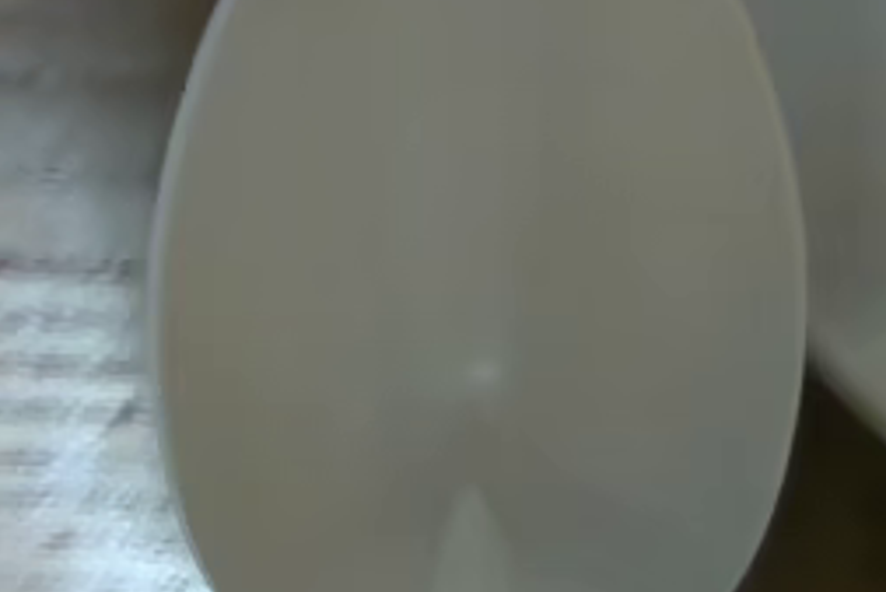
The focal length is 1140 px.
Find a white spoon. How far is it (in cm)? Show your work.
Pixel: (485, 411)
Edge pixels: (166, 441), (789, 441)
Span in pixels = 789 − 166 = 623 px
Actual span ≈ 4.4 cm
Distance from the camera = focal length × actual span / span in pixels = 1140 × 4.4 / 623 = 8.1 cm
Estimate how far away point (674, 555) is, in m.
0.08
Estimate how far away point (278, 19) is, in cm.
6.7
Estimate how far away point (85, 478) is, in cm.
8.4
